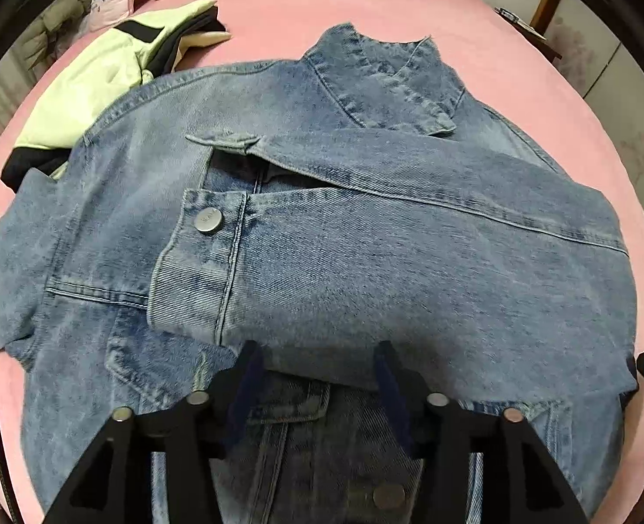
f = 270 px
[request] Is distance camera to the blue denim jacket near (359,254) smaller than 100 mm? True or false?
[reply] false
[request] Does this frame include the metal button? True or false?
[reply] true
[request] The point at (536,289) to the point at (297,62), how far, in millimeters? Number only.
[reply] 262
